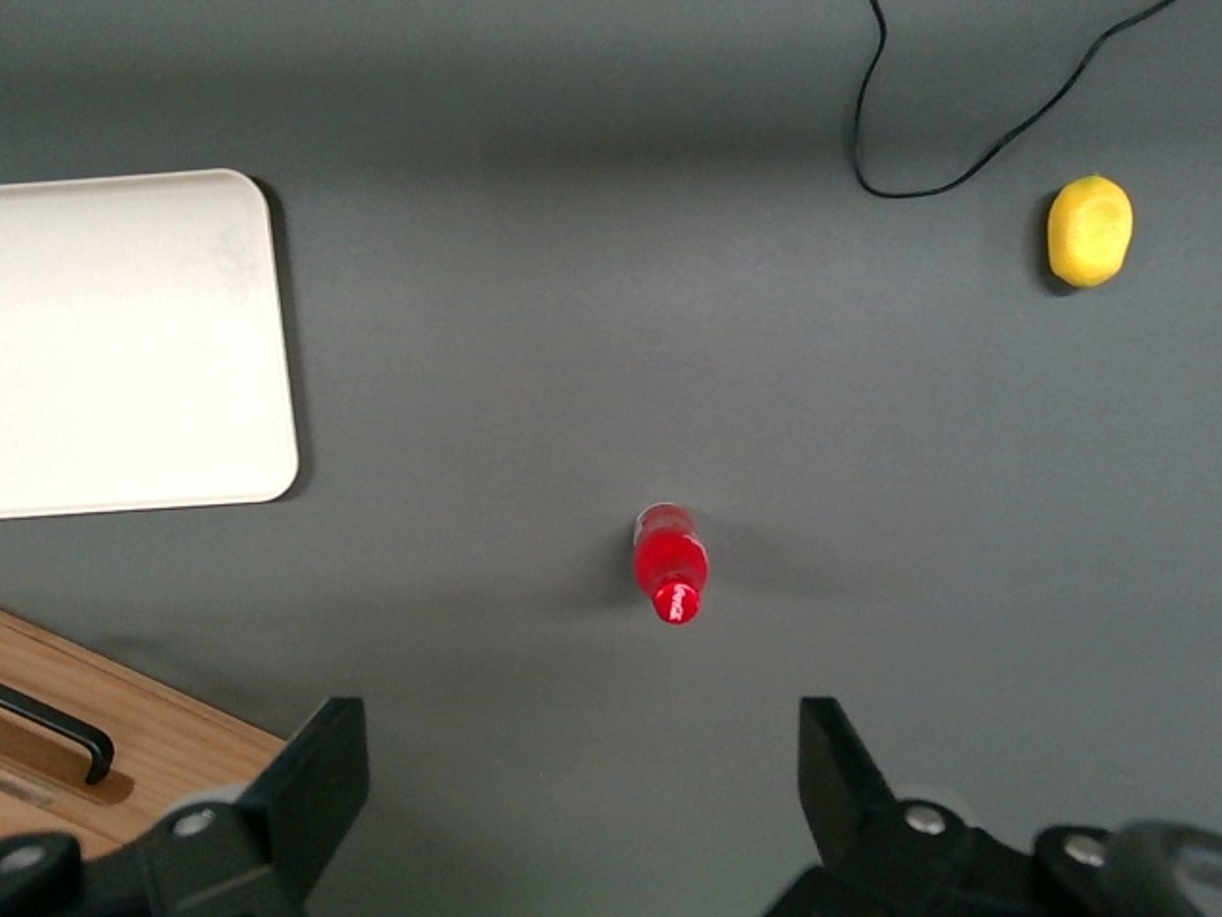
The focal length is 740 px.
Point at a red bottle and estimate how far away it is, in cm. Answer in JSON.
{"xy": [671, 568], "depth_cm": 45.9}
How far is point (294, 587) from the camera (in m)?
0.629
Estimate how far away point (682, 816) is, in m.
0.654
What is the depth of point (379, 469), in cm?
61.5
